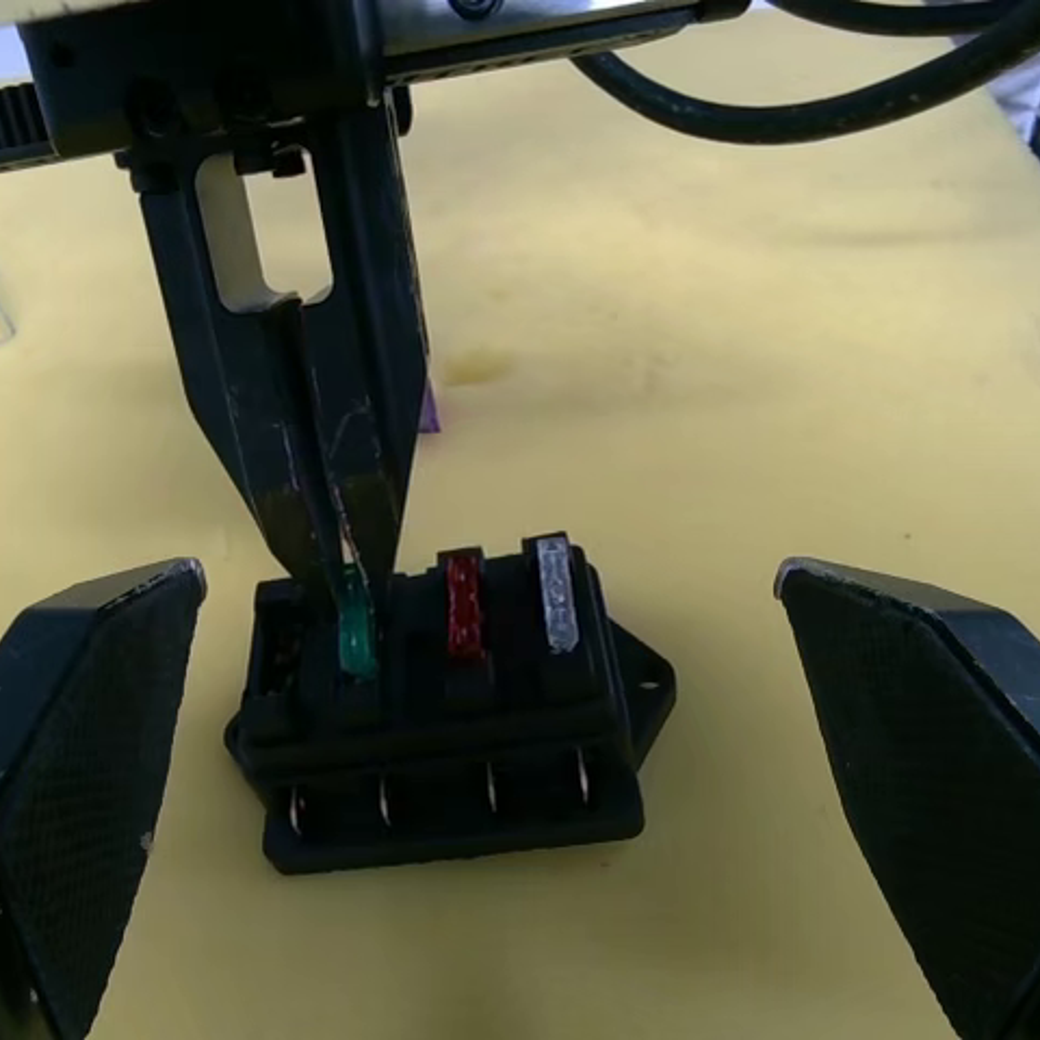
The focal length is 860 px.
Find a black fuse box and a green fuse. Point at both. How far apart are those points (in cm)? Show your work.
Black fuse box: pixel (512, 709), depth ≈ 13.2 cm
Green fuse: pixel (354, 612), depth ≈ 13.8 cm
Difference across the image ≈ 2.9 cm
Depth difference = 13.8 - 13.2 = 0.6 cm
Total distance = √(difference across the image² + depth difference²) = √(2.9² + 0.6²) = 3.0 cm
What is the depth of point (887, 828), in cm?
8.1
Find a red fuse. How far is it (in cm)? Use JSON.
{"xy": [464, 568], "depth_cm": 14.3}
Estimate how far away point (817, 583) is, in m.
0.095
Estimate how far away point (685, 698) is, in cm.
15.6
